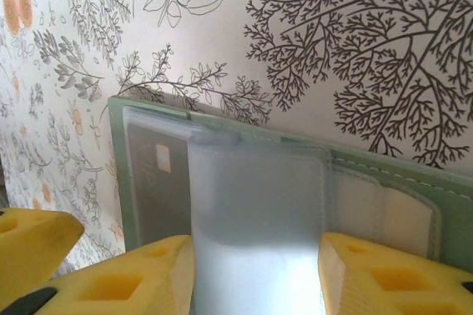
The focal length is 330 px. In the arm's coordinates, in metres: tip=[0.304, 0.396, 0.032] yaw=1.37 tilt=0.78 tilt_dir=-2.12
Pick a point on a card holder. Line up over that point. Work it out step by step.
Card holder: pixel (259, 195)
Where the gripper would land: (270, 240)
Offset right in the image ≈ -0.002 m
Offset up in the image ≈ 0.015 m
Image right, in the arm's axes = (cos(yaw), sin(yaw)) = (cos(1.37), sin(1.37)) = (0.199, 0.980)
Image up, in the arm's axes = (-sin(yaw), cos(yaw)) = (-0.980, 0.199)
Move = offset right · image right + offset up · image up = -0.002 · (0.199, 0.980) + 0.015 · (-0.980, 0.199) = (-0.015, 0.001) m
Target = tip + move = (0.304, 0.396) + (-0.015, 0.001) = (0.289, 0.397) m
Distance to move = √((-0.015)² + 0.001²) = 0.015 m
Lined up before the move (within 0.02 m)? 0.015 < 0.02, so yes
